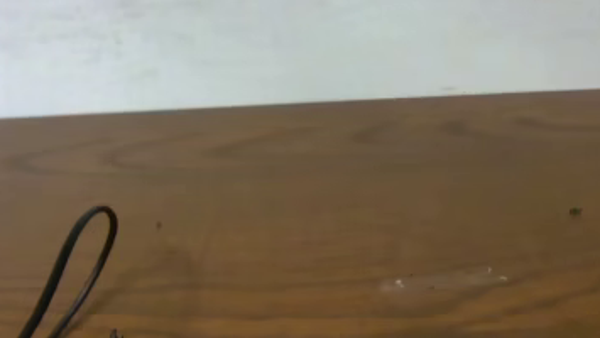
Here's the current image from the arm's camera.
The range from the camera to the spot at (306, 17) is 57 cm.
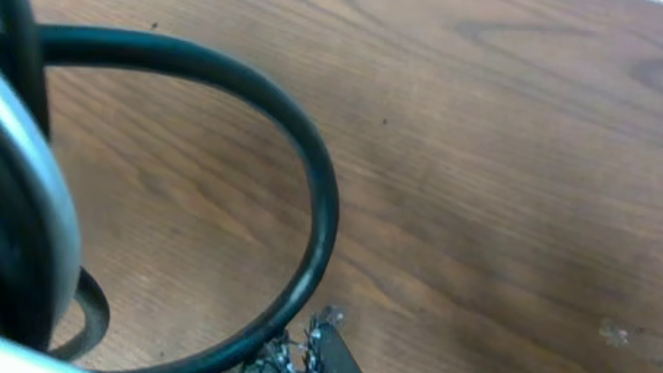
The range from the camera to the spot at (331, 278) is 29 cm.
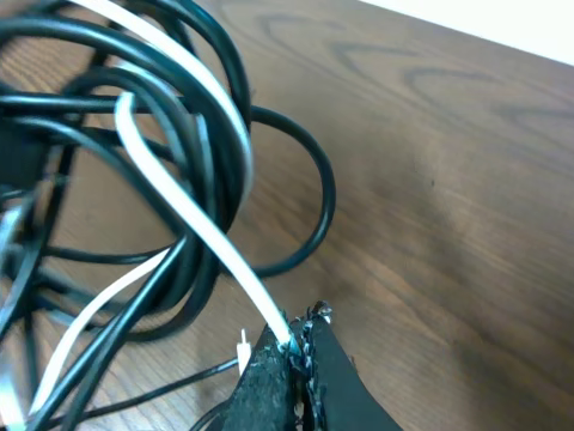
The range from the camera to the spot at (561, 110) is 38 cm.
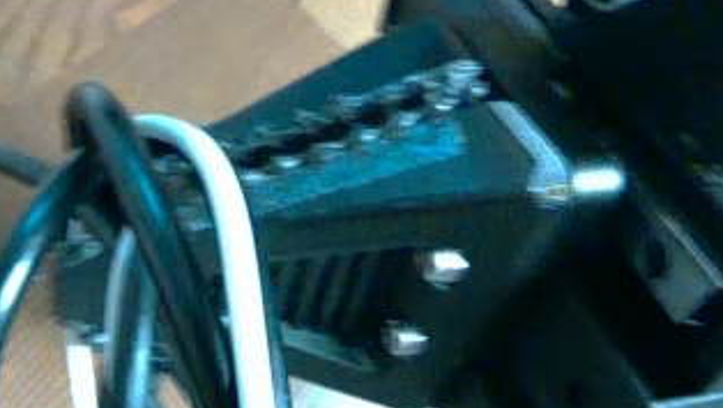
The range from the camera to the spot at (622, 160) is 13 cm.
